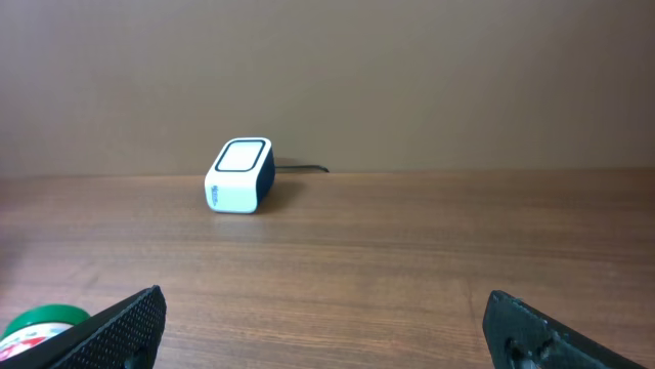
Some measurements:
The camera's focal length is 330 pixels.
1. on the wrist cam picture how far up or down is the round green lid from where the fingers aim
Down 142 mm.
2. How far in front of the end effector tip, along its axis, is the round green lid?
132 mm.
3. Is the round green lid right of the gripper or left of it?
Left.
